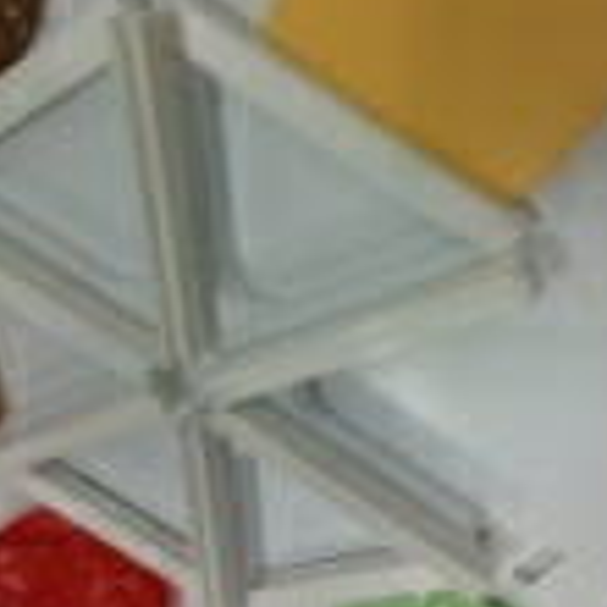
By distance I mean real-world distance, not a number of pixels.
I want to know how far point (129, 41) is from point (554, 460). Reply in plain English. About 13.5 centimetres, straight-line.
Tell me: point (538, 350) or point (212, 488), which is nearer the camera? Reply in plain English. Point (538, 350) is closer to the camera.
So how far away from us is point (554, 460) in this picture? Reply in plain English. 20.3 centimetres, roughly.
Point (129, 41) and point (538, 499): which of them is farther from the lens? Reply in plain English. Farther: point (538, 499)
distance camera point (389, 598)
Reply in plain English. I'd estimate 24.4 centimetres.
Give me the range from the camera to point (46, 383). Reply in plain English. It's 24.9 centimetres away.
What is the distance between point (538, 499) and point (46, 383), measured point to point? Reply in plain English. Somewhere around 14.2 centimetres.
